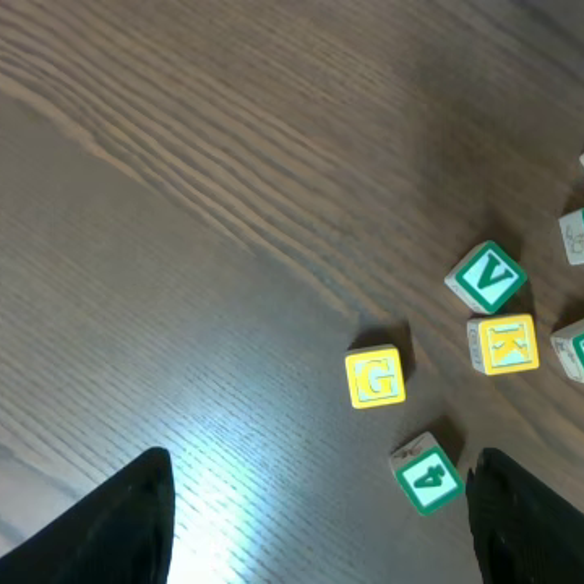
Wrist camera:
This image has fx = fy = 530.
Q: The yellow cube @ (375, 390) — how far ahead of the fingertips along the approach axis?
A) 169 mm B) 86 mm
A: A
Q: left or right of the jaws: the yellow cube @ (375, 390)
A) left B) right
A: B
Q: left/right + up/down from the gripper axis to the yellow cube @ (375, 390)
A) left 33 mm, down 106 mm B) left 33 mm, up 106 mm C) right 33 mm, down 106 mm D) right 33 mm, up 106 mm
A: C
